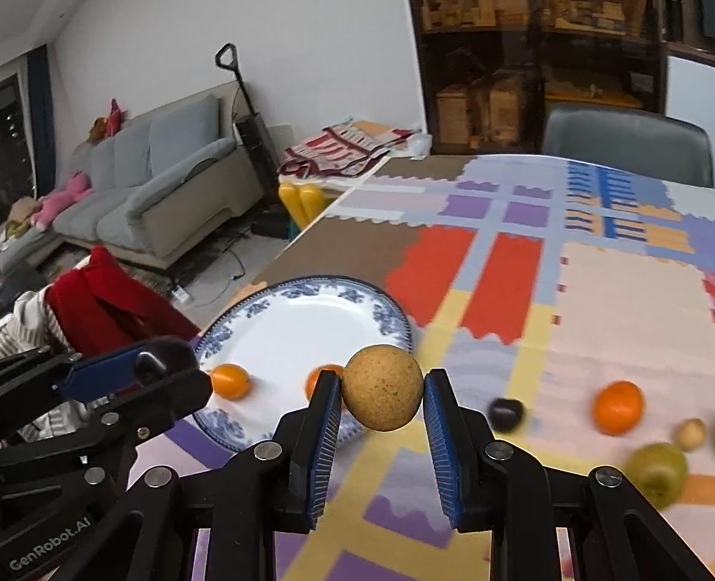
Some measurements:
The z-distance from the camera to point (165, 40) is 186 centimeters.
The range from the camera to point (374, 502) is 23 centimeters.
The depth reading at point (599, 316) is 30 centimeters.
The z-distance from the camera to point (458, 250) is 43 centimeters.
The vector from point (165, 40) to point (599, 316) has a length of 280 centimeters.
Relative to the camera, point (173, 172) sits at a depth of 163 centimeters.
